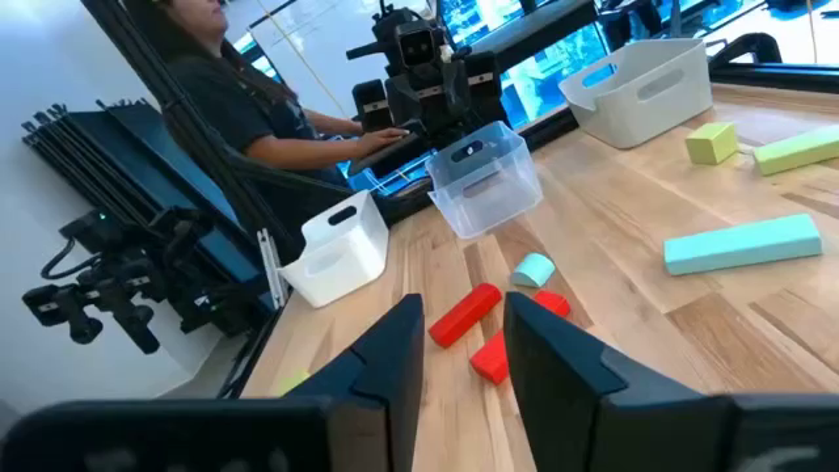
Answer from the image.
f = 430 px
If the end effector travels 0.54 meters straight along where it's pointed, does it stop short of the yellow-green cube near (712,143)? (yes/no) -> No
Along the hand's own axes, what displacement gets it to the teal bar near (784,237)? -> Right 0.227 meters, then down 0.043 meters, then forward 0.167 meters
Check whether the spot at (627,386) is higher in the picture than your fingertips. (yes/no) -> No
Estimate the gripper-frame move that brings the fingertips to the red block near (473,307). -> Right 0.032 meters, then down 0.145 meters, then forward 0.254 meters
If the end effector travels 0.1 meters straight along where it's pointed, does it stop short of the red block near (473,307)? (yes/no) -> Yes
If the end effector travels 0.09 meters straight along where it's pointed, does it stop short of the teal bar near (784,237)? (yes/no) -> Yes
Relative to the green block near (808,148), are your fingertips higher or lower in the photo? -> Lower
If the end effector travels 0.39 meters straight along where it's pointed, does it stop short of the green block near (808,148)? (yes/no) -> No
